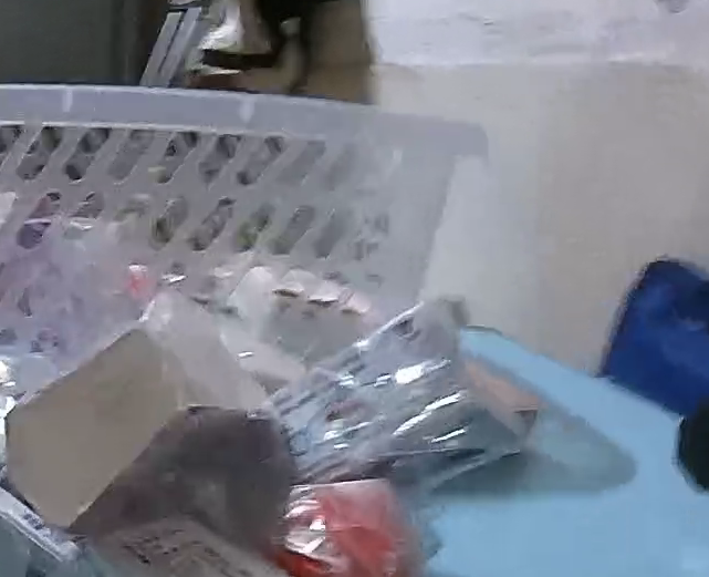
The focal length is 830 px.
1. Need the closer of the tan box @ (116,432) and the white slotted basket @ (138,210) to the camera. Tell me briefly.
The tan box is closest.
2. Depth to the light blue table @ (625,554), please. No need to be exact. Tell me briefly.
I'd say 262 mm.
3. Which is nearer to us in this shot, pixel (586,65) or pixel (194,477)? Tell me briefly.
pixel (194,477)
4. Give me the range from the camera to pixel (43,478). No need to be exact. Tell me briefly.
155 mm.
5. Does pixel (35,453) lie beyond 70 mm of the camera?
Yes
